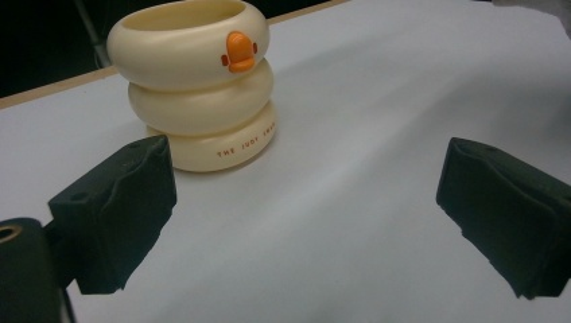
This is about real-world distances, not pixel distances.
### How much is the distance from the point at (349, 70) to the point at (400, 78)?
about 2.4 inches

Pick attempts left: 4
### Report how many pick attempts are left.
There are 4 pick attempts left.

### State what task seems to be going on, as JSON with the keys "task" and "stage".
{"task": "probably reaching for the item on the table", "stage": "jaws open, nothing grasped"}

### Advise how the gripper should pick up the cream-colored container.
Open the jaws wide enough, close them gently around its sides, and keep it upright.

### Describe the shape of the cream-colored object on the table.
It is round and open at the top, with bulging rings stacked on one another.

